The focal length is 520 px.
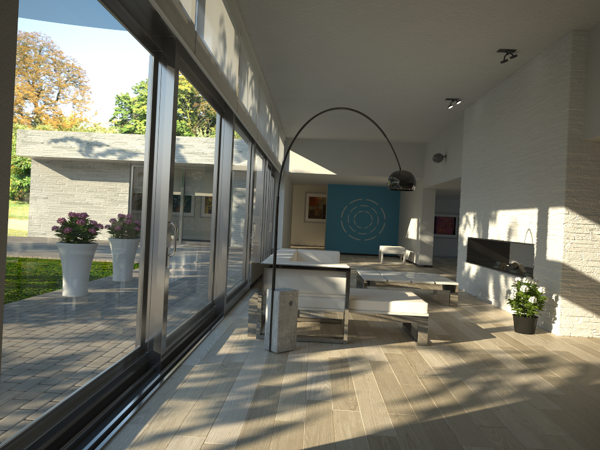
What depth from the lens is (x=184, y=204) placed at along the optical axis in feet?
13.3

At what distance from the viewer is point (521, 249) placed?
1140 centimetres

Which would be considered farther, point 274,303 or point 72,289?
point 274,303

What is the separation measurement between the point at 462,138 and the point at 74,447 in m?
8.66

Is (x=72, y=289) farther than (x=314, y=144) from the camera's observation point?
No

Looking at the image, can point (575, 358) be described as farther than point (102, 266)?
Yes

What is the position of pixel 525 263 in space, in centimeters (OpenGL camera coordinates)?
(483, -98, -1111)

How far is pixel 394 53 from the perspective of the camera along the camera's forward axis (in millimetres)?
6156

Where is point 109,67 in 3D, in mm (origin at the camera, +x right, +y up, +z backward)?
(-993, 787, -2713)

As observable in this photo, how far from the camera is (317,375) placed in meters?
3.47

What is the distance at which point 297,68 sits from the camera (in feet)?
22.8

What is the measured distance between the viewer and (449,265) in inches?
551

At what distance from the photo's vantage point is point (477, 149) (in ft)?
26.4

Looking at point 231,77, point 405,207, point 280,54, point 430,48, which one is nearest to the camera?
point 231,77

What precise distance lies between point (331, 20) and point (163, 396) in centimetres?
393

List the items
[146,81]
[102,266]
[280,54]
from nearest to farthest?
[102,266]
[146,81]
[280,54]

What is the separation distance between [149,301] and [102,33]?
1699 mm

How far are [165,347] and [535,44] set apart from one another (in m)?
4.90

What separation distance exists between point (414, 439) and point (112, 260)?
1831 millimetres

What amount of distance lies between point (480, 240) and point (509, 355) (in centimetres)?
435

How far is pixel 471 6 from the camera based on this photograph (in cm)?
475

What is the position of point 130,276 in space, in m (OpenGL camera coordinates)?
(-1.03, -0.36, -3.18)

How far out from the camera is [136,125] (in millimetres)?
3155
